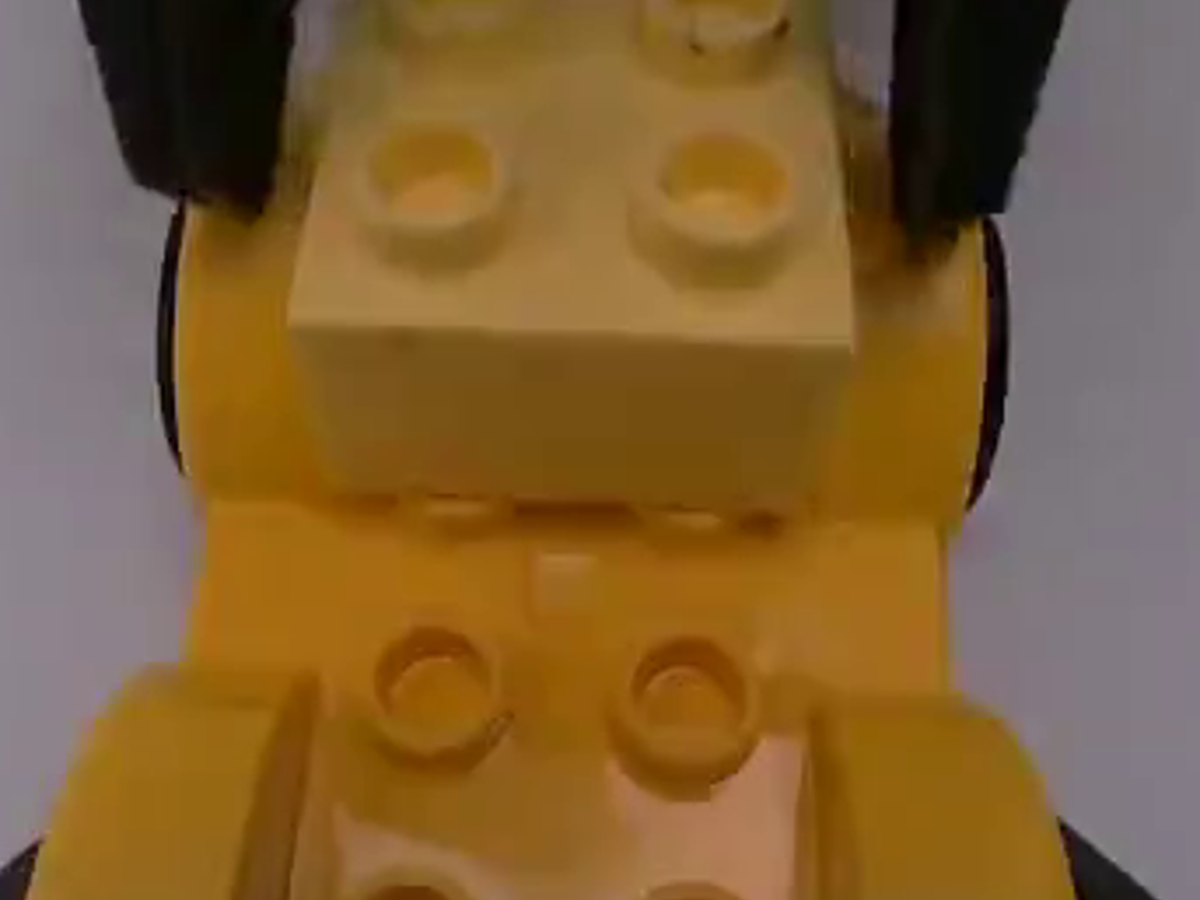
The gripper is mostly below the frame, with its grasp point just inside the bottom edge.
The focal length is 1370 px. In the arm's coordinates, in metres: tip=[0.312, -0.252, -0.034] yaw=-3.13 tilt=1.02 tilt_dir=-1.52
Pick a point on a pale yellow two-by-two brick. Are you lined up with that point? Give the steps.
Pale yellow two-by-two brick: at (575, 386)
Spot straight below the gripper: (551, 891)
Error right in the image ~ 0.003 m
Error up in the image ~ 0.025 m
Image right, in the arm's axes = (cos(yaw), sin(yaw)) = (cos(-3.13), sin(-3.13)) = (-1.000, -0.012)
Image up, in the arm's axes = (-sin(yaw), cos(yaw)) = (0.012, -1.000)
Move = error right * image right + error up * image up = 0.003 * (-1.000, -0.012) + 0.025 * (0.012, -1.000) = (-0.003, -0.025) m
New position = tip + move = (0.312, -0.252) + (-0.003, -0.025) = (0.309, -0.277) m
Length of the move = sqrt((-0.003)**2 + (-0.025)**2) = 0.025 m
Lined up (within 0.02 m)? 0.025 >= 0.02, so no
